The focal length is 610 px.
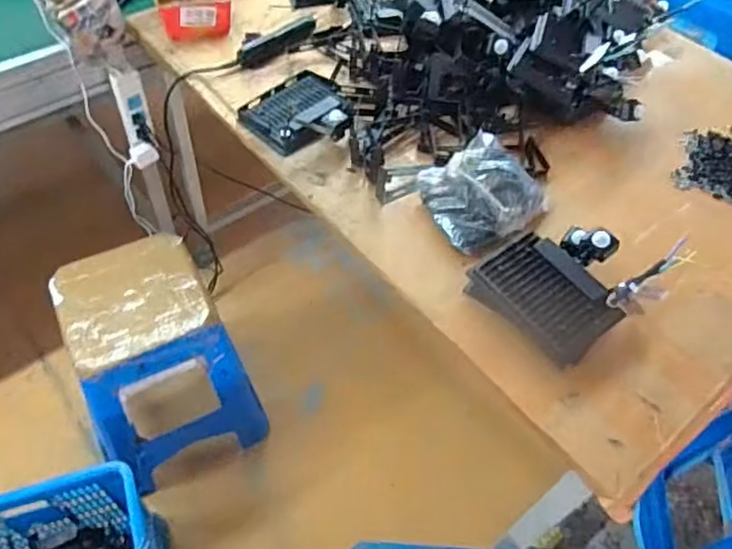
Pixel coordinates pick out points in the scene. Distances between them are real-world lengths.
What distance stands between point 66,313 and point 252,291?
28.20 inches

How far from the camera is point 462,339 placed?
2.853 feet

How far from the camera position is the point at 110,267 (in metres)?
1.251

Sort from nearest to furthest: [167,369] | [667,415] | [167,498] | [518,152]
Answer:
[667,415] → [518,152] → [167,369] → [167,498]

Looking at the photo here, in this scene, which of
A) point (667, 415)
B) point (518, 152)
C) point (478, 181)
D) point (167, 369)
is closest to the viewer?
point (667, 415)

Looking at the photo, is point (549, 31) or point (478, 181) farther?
point (549, 31)

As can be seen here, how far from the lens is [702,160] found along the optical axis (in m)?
1.136

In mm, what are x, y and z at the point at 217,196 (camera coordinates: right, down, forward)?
(-448, -234, 1824)

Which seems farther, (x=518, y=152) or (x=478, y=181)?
(x=518, y=152)

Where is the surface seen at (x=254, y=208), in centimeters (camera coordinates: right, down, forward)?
(-34.2, -20.2, 186.6)

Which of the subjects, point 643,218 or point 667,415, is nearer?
point 667,415

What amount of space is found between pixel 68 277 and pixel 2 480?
2.734ft

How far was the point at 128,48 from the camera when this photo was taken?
1.326 meters

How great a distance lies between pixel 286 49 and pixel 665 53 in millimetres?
849

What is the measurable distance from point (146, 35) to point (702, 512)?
1.715m

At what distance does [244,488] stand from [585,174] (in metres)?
1.043

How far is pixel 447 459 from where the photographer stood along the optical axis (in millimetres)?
1621

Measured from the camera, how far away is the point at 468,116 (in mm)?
1106

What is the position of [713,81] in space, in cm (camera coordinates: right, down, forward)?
(72.5, -40.4, 128.3)

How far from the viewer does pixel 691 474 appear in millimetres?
1546

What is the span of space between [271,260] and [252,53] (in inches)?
30.28

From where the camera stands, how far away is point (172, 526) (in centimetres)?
144.2

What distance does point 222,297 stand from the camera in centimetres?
183.3
